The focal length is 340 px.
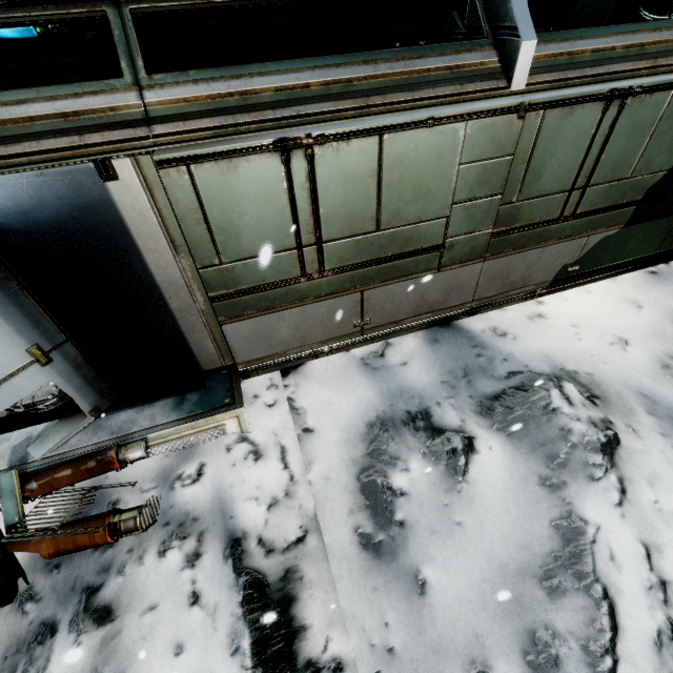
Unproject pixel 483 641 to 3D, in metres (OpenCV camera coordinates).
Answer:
(1.26, 2.63, 2.89)

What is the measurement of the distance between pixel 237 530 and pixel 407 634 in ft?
6.03

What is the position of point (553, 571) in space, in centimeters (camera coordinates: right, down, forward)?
(193, 209, 299)

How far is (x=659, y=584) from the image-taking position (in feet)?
9.55

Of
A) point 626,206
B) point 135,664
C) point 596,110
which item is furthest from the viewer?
point 626,206

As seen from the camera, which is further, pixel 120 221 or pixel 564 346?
pixel 564 346

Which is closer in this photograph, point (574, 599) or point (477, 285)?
point (574, 599)

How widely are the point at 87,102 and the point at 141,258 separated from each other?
4.30 ft

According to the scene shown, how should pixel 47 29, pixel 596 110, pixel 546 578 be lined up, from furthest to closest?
pixel 47 29 → pixel 596 110 → pixel 546 578

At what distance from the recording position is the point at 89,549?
10.8 ft

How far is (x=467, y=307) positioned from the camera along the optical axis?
5.24 m

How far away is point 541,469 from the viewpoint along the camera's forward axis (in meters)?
3.46

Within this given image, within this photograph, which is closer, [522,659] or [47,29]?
[522,659]

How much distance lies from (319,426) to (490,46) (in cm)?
466

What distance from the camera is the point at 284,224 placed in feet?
11.3

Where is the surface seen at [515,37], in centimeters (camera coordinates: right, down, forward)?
(178, -297, 334)

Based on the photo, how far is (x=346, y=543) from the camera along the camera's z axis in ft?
11.7

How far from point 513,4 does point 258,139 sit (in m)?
2.89

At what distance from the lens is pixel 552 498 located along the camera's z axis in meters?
3.31

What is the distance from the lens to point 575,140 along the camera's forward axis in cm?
386

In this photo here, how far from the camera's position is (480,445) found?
368 centimetres

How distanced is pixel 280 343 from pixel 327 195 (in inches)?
78.9

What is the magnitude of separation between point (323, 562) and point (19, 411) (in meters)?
4.26
